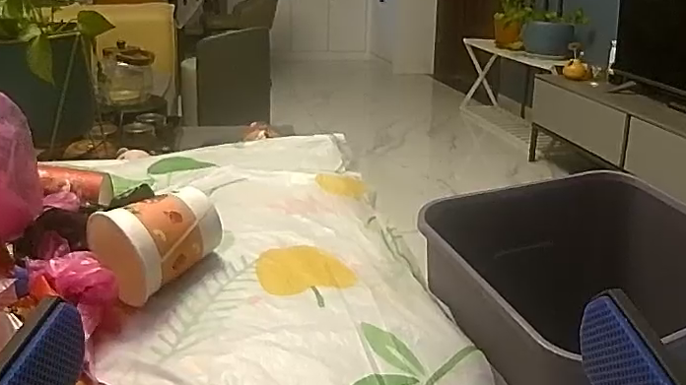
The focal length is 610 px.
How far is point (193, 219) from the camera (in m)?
0.408
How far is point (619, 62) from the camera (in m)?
2.182
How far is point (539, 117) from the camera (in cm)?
235.5
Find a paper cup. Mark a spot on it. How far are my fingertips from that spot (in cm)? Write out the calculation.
Where the fingertips would meet: pixel (338, 305), depth ≈ 12.9 cm
Paper cup: pixel (154, 239), depth ≈ 37.2 cm
Forward = object depth − fingertip depth = 37.2 − 12.9 = 24.3 cm
Right of the fingertips ≈ -11.4 cm
Down from the fingertips ≈ 2.8 cm
Distance = √(forward² + right² + down²) = √(24.3² + (-11.4)² + 2.8²) = 27.0 cm
